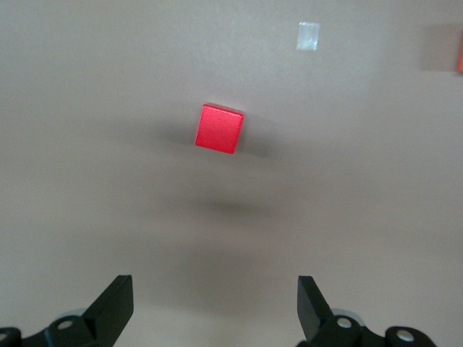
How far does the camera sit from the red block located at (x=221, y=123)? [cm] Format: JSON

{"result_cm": 32.3}

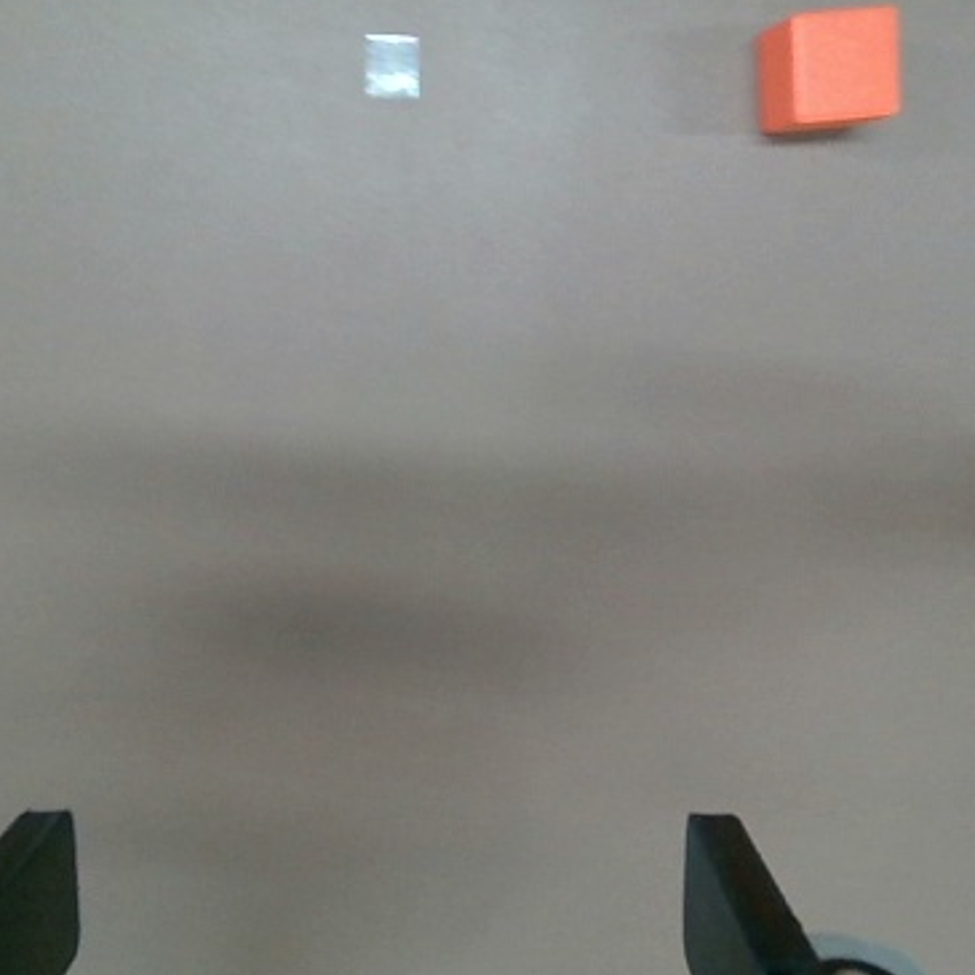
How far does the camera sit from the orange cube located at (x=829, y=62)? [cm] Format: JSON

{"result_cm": 47.8}

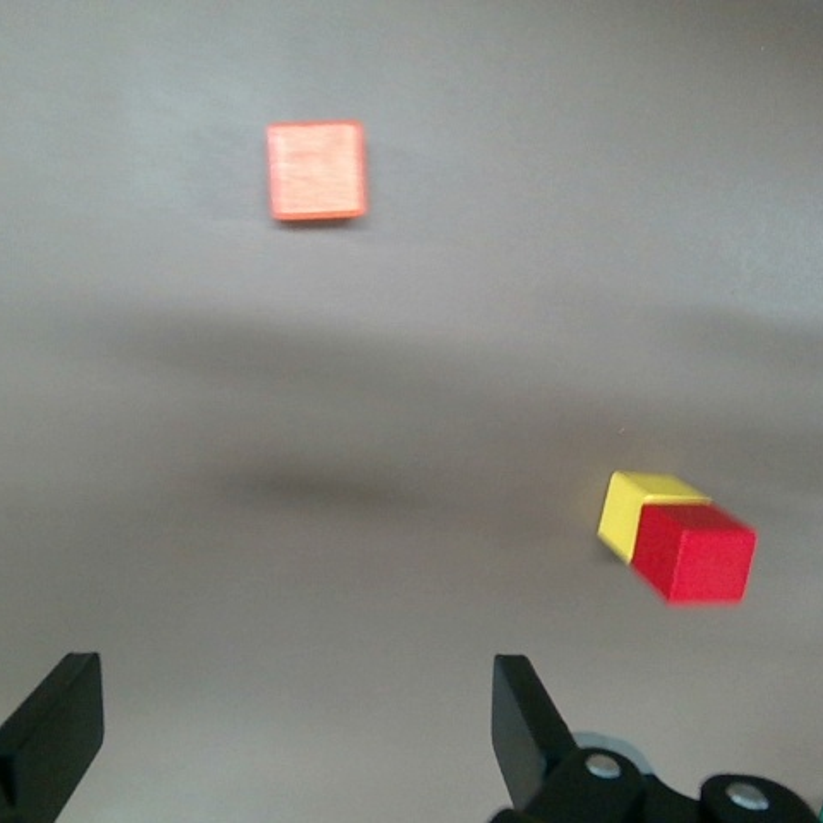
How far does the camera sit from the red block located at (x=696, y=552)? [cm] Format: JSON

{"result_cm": 39.5}

